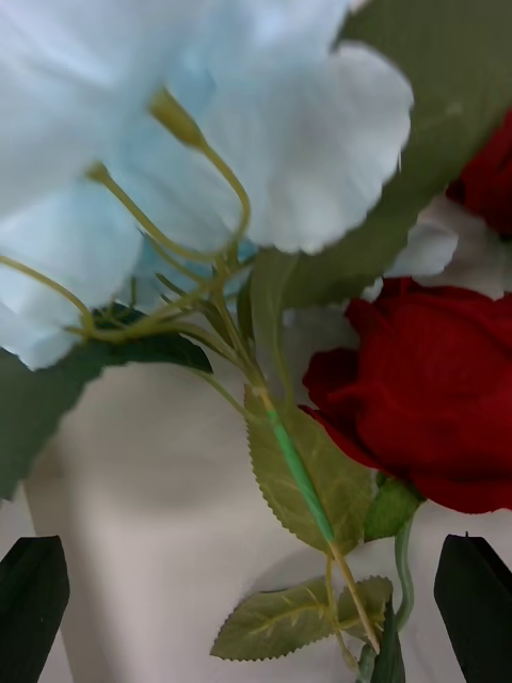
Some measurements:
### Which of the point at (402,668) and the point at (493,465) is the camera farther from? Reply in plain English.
Comparing the point at (402,668) with the point at (493,465), the object at greater depth is the point at (402,668).

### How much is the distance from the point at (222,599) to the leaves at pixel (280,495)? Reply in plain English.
The 3D distance between the point at (222,599) and the leaves at pixel (280,495) comes to 5.0 cm.

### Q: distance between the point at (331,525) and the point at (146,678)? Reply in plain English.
Between the point at (331,525) and the point at (146,678), the distance is 10.1 cm.

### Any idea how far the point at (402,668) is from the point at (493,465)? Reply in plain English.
The point at (402,668) and the point at (493,465) are 11.2 cm apart.

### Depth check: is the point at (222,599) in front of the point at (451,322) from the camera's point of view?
No.

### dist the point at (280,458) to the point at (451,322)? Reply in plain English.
The segment joining the point at (280,458) and the point at (451,322) has a length of 9.0 cm.

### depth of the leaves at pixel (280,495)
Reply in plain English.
The leaves at pixel (280,495) has a depth from the camera of 17.4 cm.

